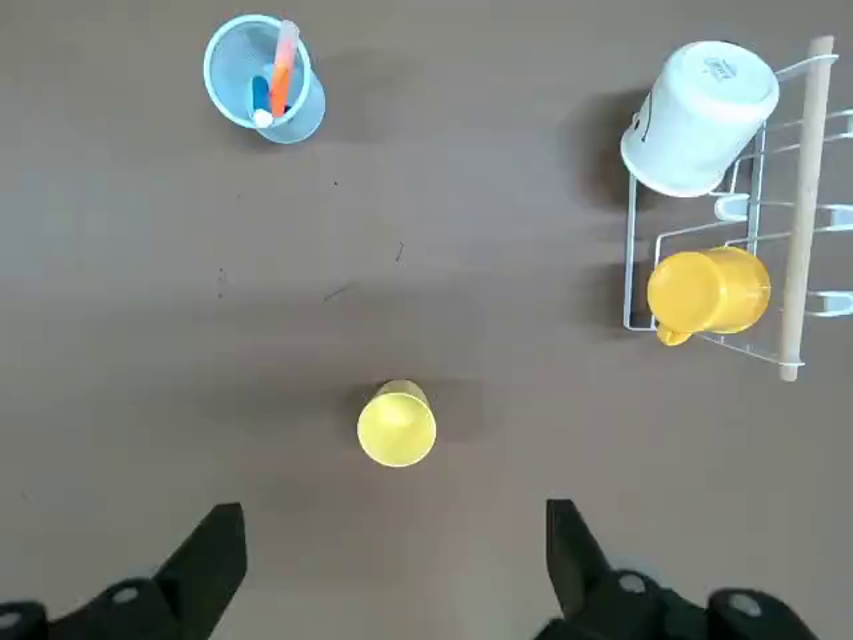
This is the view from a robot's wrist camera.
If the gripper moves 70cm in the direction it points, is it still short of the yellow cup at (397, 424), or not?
no
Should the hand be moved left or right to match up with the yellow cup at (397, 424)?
Looks like left.
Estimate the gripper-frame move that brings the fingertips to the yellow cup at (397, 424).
Go 2.3cm to the left, 8.9cm down and 35.4cm forward.
